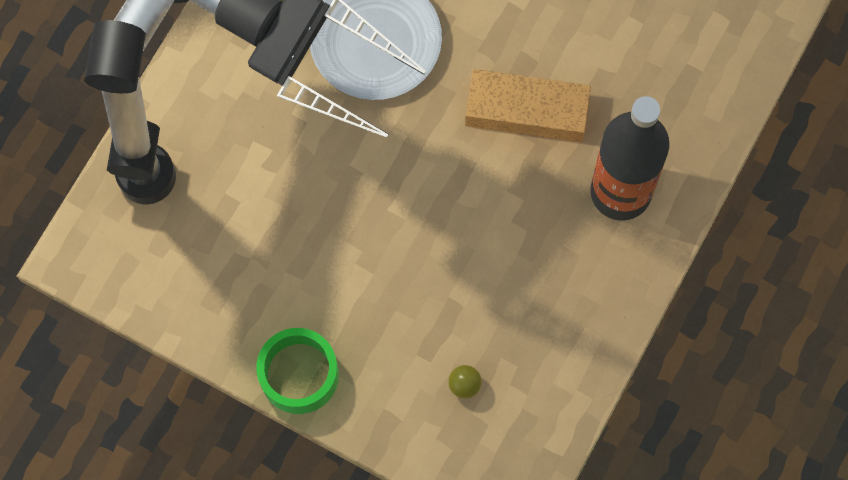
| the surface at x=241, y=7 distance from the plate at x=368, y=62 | 0.43 m |
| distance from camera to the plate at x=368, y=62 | 2.42 m |
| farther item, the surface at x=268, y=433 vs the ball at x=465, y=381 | The surface at x=268, y=433 |
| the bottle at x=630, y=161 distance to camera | 2.17 m |
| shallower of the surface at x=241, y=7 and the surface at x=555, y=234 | The surface at x=241, y=7 |
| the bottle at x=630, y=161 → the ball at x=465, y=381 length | 0.33 m |
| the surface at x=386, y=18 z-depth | 2.43 m |
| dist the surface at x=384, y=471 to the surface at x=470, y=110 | 0.45 m |
